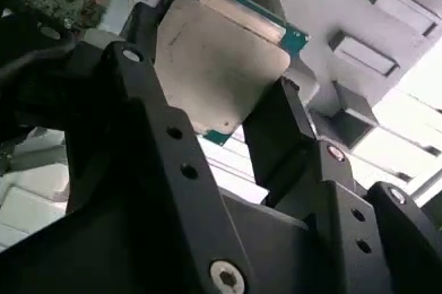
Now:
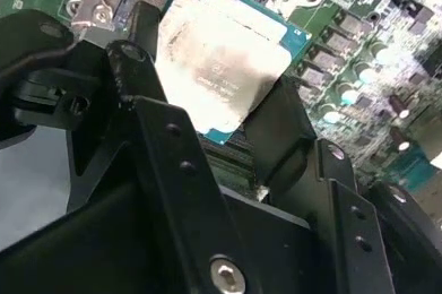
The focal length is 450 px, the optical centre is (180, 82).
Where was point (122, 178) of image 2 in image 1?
on the gripper
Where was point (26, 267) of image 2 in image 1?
on the gripper
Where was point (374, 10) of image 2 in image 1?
out of view
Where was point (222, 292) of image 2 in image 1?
on the gripper
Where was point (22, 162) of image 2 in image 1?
out of view
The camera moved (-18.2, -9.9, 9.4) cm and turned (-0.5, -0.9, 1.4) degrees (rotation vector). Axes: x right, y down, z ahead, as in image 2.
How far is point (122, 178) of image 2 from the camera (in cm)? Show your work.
In image 1: it moves with the camera, so can't triangulate
Depth by eye ≈ 9.2 cm
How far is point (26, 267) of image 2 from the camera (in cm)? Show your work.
In image 1: it moves with the camera, so can't triangulate
Depth by eye ≈ 6.0 cm
